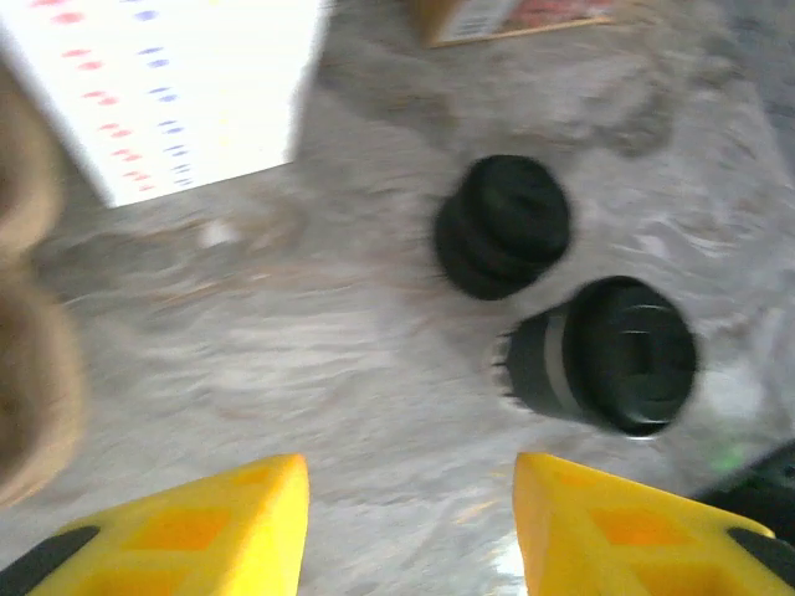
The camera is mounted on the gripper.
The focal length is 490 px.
Prompt: If the brown pulp cup carrier and the black lid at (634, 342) got mixed up and traded places, where would the black lid sit relative to the brown pulp cup carrier afterward, left or right?
Response: left

Prompt: Would a robot that believes the black lid is further right than the brown pulp cup carrier in this view be mistaken?
Response: no

